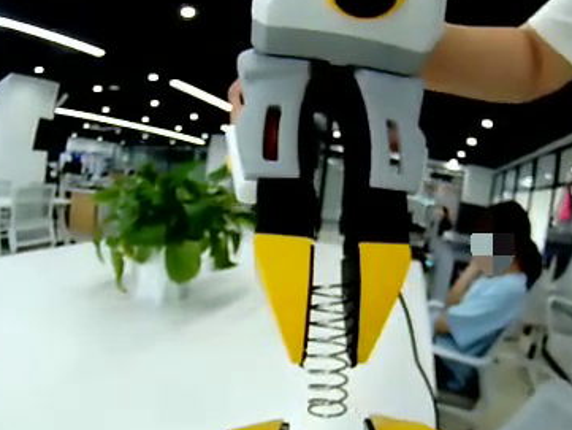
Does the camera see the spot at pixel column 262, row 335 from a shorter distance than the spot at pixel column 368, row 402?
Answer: no
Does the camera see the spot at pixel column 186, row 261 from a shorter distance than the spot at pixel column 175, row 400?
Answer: no
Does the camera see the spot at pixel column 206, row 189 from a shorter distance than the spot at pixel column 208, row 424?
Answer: no
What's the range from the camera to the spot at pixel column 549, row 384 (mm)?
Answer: 201 millimetres
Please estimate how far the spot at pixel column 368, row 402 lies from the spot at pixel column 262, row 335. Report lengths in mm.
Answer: 243 millimetres
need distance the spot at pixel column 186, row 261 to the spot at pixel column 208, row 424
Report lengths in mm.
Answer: 354 millimetres
